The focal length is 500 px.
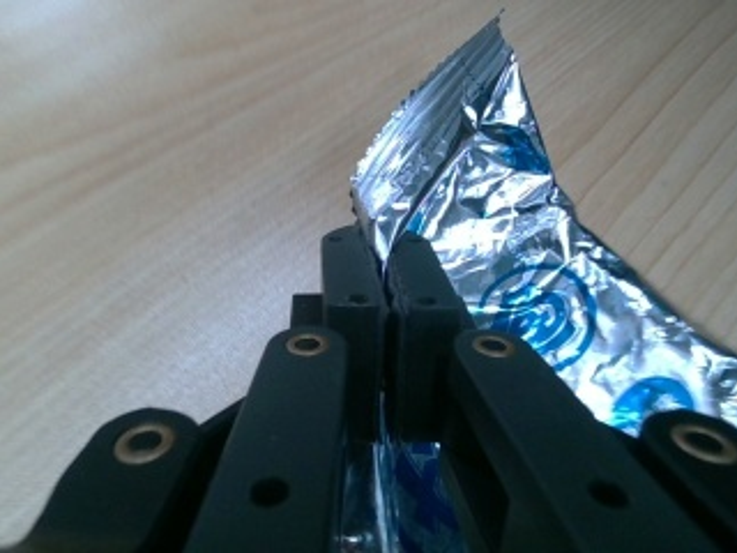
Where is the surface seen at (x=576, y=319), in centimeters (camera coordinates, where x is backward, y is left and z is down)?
(-12.2, -4.9, 1.0)

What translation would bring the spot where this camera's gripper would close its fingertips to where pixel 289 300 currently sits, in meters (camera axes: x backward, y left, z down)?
(-0.017, 0.024, 0.004)

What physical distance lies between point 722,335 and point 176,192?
15.4 centimetres

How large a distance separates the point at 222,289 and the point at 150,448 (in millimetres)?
70

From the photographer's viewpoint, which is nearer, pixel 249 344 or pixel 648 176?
pixel 249 344

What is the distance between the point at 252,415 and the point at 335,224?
3.20 inches

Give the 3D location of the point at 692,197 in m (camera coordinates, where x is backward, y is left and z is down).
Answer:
(-0.155, -0.097, -0.024)

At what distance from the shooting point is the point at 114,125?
0.459ft

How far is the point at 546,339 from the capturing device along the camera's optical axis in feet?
0.396

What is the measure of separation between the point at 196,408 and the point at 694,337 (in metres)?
0.120

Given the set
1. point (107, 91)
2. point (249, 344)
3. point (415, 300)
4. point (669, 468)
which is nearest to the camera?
point (669, 468)

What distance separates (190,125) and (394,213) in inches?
2.74

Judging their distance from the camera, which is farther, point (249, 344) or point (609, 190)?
point (609, 190)

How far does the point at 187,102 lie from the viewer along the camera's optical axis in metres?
0.146

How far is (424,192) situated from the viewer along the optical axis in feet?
0.401

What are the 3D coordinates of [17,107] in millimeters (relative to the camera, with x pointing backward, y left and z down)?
(-138, 102, -49)

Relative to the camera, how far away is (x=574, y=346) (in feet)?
0.395

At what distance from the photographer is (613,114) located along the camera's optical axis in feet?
0.534

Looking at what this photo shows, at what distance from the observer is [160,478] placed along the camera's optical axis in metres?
0.054

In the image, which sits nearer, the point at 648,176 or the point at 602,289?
the point at 602,289

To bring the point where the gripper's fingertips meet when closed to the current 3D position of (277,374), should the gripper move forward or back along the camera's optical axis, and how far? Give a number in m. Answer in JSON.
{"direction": "back", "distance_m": 0.042}

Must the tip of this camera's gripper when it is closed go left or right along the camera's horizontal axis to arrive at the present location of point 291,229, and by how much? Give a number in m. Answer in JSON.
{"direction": "left", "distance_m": 0.024}

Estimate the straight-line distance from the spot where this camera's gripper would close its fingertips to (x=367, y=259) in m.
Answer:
0.011

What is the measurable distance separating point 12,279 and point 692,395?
16.6cm

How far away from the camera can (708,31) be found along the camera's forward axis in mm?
181

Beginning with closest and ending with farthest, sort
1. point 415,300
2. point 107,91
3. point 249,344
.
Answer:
1. point 415,300
2. point 249,344
3. point 107,91

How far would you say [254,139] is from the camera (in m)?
0.144
